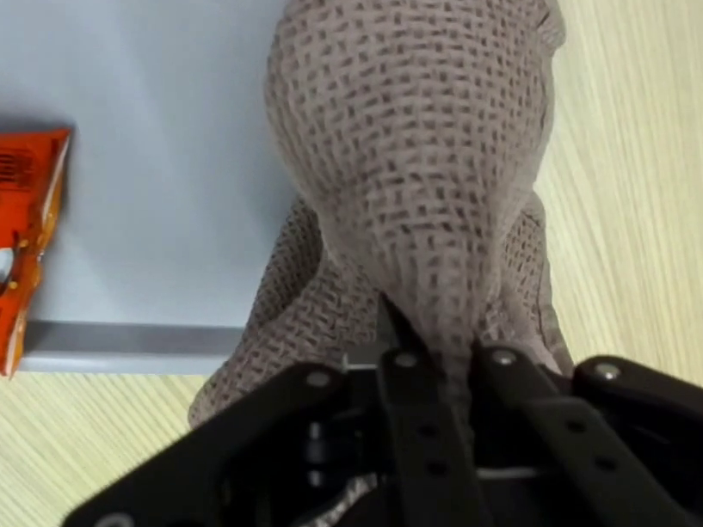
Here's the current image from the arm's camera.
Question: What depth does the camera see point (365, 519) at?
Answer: 0.086 meters

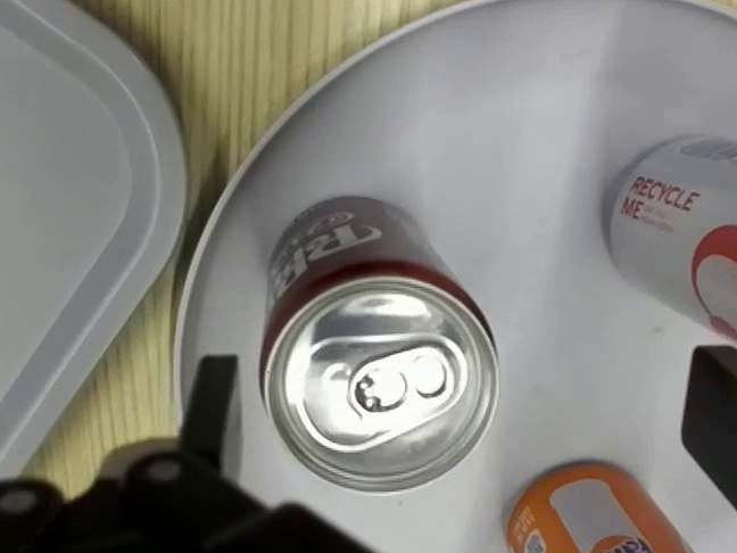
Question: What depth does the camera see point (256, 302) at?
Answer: 0.287 meters

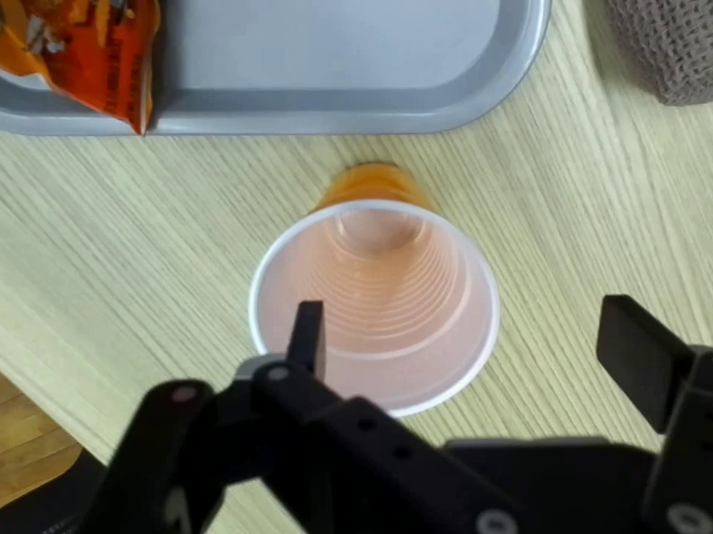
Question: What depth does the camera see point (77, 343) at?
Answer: 0.351 meters

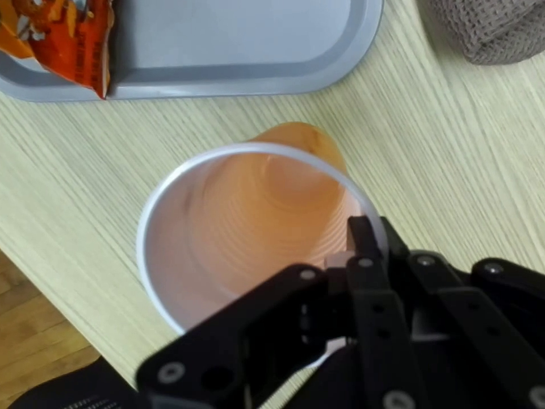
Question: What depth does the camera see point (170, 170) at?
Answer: 0.341 meters

